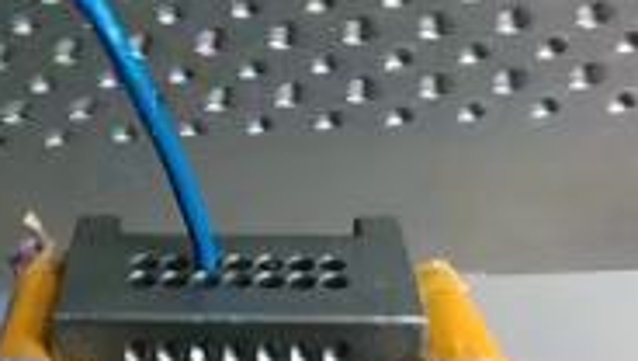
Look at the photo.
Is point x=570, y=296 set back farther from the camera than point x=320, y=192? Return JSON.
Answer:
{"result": true}
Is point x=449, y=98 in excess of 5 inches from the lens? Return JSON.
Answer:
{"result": true}
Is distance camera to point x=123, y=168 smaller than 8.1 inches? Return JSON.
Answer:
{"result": false}
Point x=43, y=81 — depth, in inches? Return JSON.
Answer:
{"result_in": 11.6}
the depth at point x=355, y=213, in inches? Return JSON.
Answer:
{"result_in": 12.8}
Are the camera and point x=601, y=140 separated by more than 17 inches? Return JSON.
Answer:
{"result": false}
